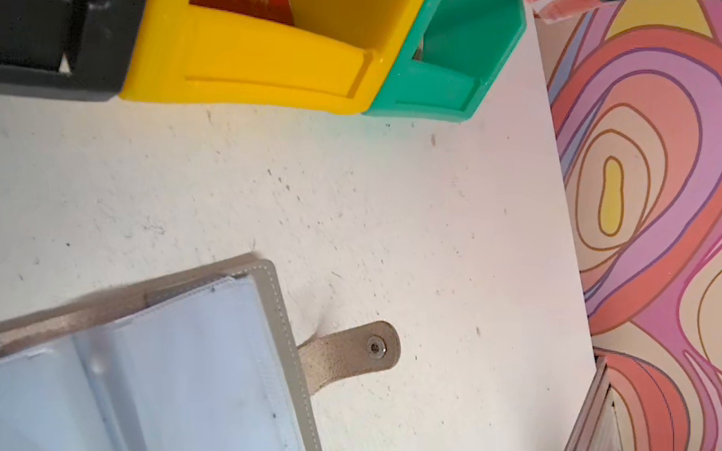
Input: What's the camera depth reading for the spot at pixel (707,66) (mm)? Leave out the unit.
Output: 588
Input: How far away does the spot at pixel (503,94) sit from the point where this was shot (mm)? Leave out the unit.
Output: 515
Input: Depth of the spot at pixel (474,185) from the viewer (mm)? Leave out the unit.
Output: 430
